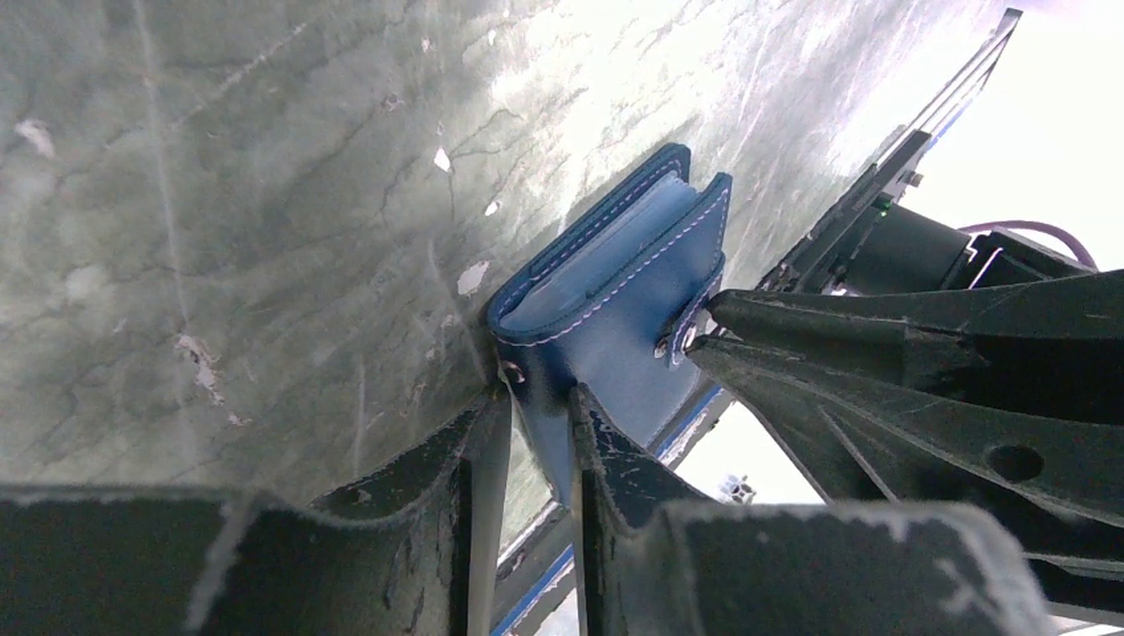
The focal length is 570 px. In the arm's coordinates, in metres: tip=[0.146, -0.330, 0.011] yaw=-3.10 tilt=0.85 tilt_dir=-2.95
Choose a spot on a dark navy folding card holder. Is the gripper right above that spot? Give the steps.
Dark navy folding card holder: at (614, 338)
Going straight down, the gripper lands at: (536, 388)
Offset right in the image: about 0.018 m
Offset up in the image: about 0.012 m
Image right, in the arm's axes = (cos(yaw), sin(yaw)) = (cos(-3.10), sin(-3.10)) = (-0.999, -0.042)
Image up, in the arm's axes = (-sin(yaw), cos(yaw)) = (0.042, -0.999)
Move = offset right * image right + offset up * image up = 0.018 * (-0.999, -0.042) + 0.012 * (0.042, -0.999) = (-0.017, -0.013) m
Target = tip + move = (0.146, -0.330) + (-0.017, -0.013) = (0.129, -0.343) m
Distance to move = sqrt((-0.017)^2 + (-0.013)^2) = 0.021 m
Lined up (within 0.02 m)? 0.021 >= 0.02, so no
